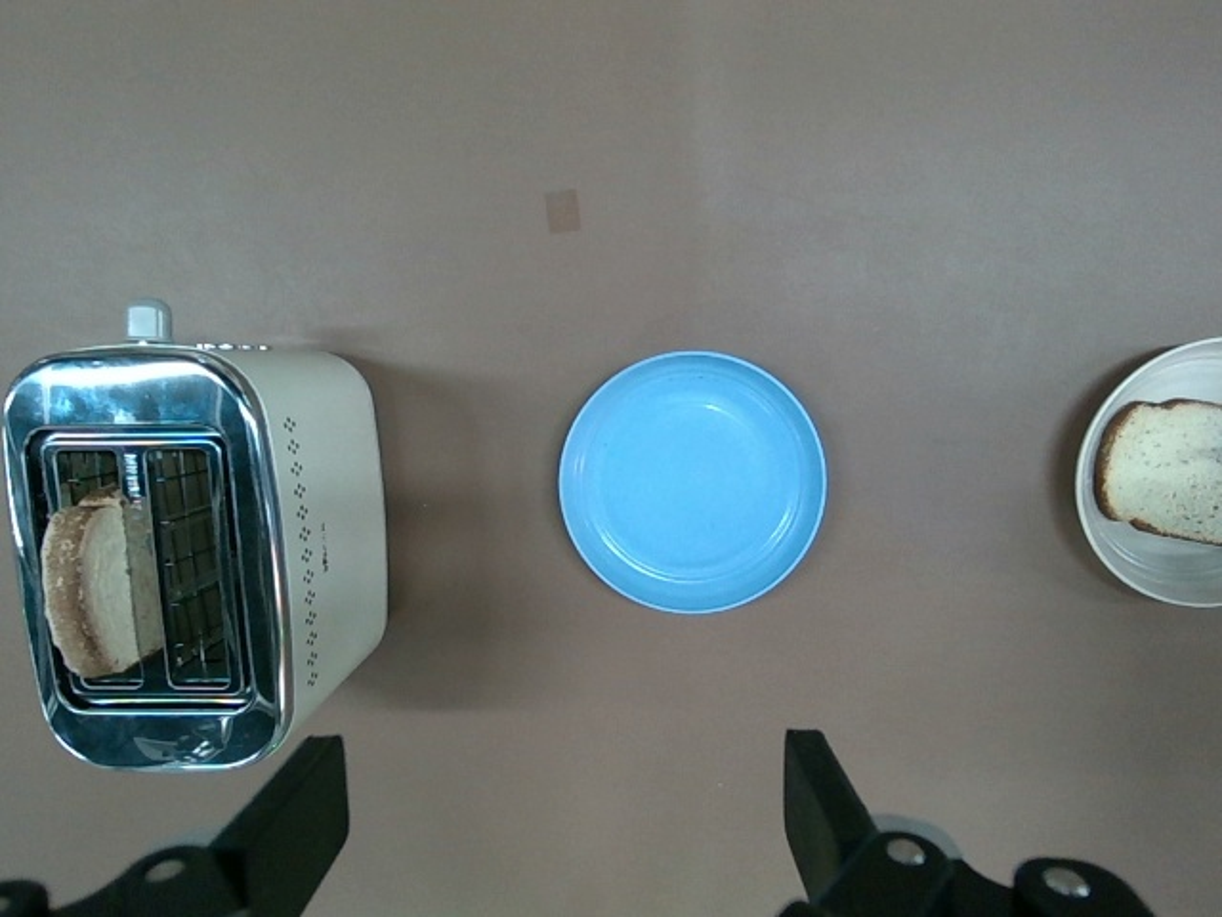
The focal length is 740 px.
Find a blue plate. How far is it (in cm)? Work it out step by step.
Pixel: (692, 482)
Opposite edges: (558, 483), (827, 483)
Apparent size = 827 - 558 = 269 px
True size ≈ 20.1 cm
Depth = focal length × true size / apparent size = 740 × 20.1 / 269 = 55.3 cm
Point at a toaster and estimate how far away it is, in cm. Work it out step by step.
Pixel: (289, 516)
Opposite edges: (178, 344), (227, 768)
Apparent size = √((227 - 178)² + (768 - 344)²) = 427 px
True size ≈ 24.7 cm
Depth = focal length × true size / apparent size = 740 × 24.7 / 427 = 42.8 cm
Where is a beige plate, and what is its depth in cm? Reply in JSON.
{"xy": [1146, 566], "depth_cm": 55.7}
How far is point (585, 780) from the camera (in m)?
0.62
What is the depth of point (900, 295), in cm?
54.9
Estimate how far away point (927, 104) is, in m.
0.53
